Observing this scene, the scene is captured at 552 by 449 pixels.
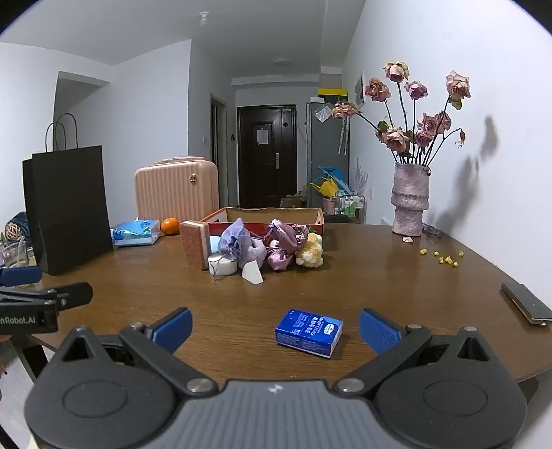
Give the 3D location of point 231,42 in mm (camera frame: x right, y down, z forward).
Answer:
(-615, -2809, 2619)

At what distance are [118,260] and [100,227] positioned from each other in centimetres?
16.1

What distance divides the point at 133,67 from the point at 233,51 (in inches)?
58.27

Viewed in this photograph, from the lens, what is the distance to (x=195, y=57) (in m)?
2.57

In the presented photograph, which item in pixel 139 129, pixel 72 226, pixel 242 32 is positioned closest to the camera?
pixel 72 226

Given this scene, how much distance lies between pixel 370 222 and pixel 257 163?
3.46 metres

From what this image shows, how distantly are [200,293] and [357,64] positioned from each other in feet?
9.46

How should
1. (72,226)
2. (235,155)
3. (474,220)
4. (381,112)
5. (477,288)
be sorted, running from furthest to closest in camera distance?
(235,155) → (381,112) → (474,220) → (72,226) → (477,288)

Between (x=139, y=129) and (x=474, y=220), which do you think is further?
(x=139, y=129)

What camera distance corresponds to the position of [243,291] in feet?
1.51

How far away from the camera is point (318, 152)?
3.16 m

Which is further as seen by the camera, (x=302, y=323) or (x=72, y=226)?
(x=72, y=226)

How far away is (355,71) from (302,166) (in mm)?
2721

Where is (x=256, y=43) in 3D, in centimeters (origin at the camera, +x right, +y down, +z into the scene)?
(-28.5, -283.9, 268.9)

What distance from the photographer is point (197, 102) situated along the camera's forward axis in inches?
115.15

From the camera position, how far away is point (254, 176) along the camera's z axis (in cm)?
509.0

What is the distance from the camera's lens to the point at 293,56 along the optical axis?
3215mm

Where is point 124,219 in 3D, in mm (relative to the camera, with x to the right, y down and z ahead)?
(-2211, -438, 3236)

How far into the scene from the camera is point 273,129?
15.510 feet

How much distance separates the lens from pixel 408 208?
0.75 m

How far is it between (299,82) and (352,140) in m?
2.30

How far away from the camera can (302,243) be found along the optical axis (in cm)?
53.0

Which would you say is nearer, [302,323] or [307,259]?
[302,323]
